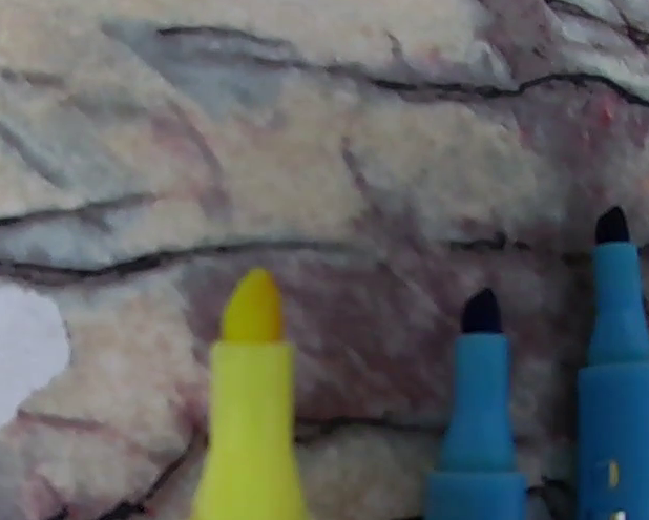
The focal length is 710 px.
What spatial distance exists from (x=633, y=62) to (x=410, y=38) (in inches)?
1.94

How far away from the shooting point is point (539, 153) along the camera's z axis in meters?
0.119

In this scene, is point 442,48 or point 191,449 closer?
point 191,449

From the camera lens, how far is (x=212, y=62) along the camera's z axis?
11.3 cm

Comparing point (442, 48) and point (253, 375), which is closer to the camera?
point (253, 375)

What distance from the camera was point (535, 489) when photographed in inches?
4.12

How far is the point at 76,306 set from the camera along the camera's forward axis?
0.099 meters

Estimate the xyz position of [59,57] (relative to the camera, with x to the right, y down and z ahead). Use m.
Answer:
(-0.043, -0.035, 0.109)

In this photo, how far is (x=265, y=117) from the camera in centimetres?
11.2

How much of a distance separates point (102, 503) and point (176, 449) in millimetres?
14

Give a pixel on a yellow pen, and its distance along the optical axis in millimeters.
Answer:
(246, 500), 68 millimeters

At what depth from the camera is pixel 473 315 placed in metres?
0.103

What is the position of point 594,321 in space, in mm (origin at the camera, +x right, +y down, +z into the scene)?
(46, 10, 113)

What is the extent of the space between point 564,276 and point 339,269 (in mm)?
39

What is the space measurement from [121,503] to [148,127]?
0.189ft

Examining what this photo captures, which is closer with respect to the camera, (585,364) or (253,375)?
(253,375)

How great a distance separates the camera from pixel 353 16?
0.393 feet

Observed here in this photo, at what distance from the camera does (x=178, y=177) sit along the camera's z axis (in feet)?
0.351
